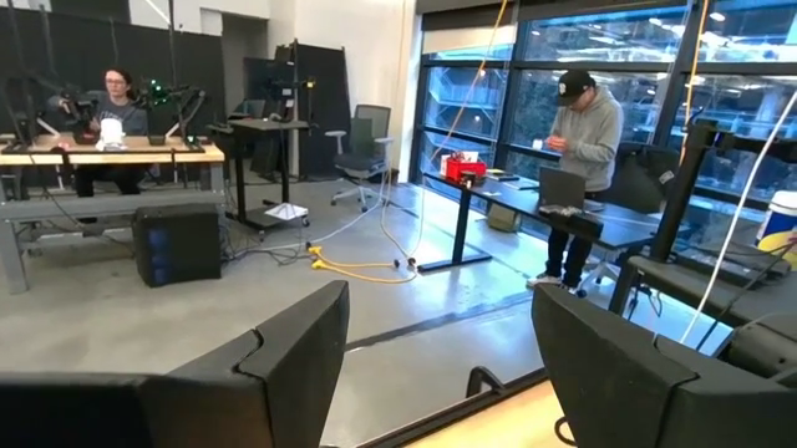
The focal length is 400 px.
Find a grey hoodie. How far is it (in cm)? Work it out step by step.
Position in the image: (590, 128)
Endpoints: (551, 130), (618, 143)
Span in the image = sqrt((618 - 551)**2 + (143 - 130)**2) = 68 px
Actual span ~ 40.5 cm
Distance from the camera = focal length * actual span / span in the image = 400 * 40.5 / 68 = 238.2 cm
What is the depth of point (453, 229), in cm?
422.2
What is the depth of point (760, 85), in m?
2.76
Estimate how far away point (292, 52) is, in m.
4.13
